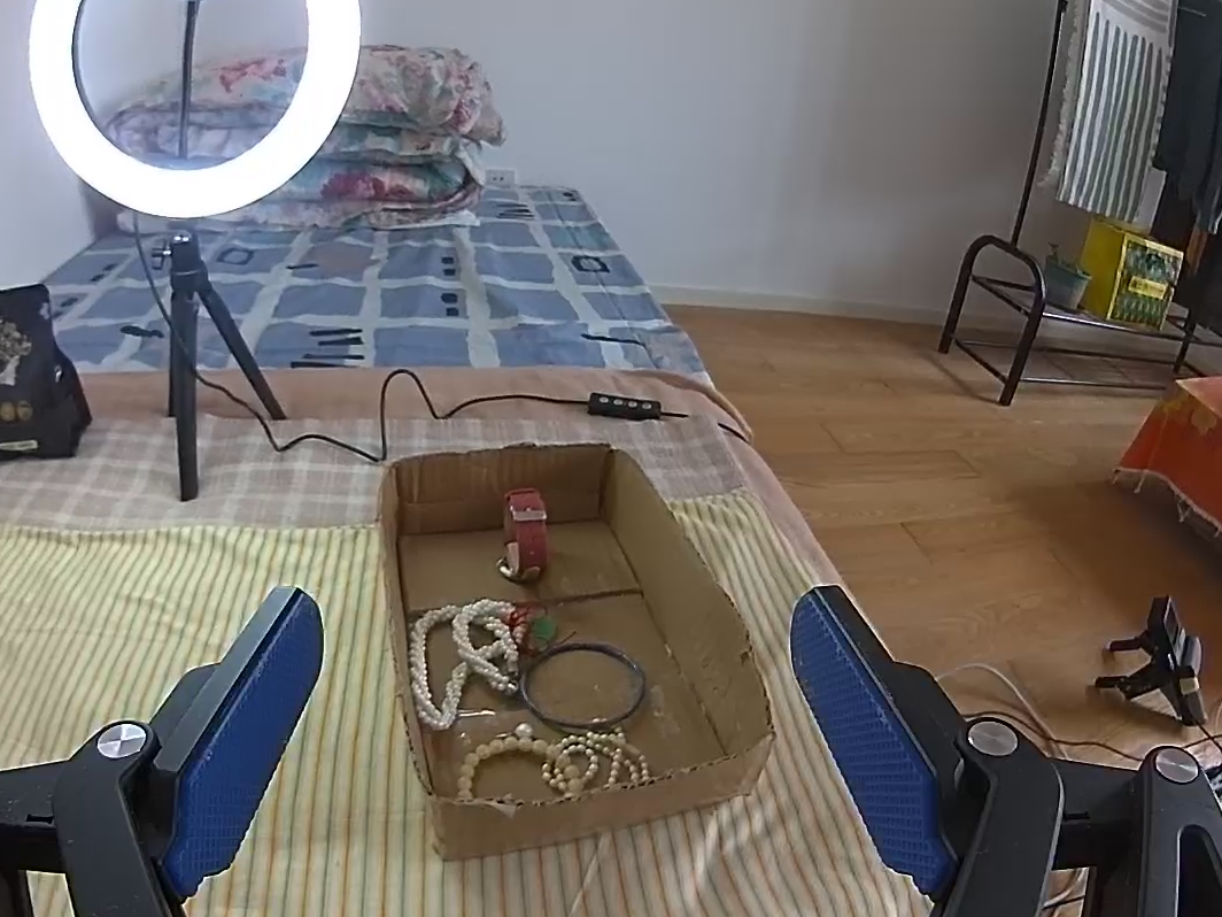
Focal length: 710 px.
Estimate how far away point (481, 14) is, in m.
1.484
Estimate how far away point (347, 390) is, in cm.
66.3
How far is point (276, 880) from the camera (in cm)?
25.4
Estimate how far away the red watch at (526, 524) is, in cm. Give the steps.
Actual size ≈ 5.9 cm
Endpoints: (522, 584), (530, 489)
Apparent size = √((530 - 522)² + (584 - 489)²) = 95 px
Depth = focal length × actual size / apparent size = 710 × 5.9 / 95 = 44.1 cm
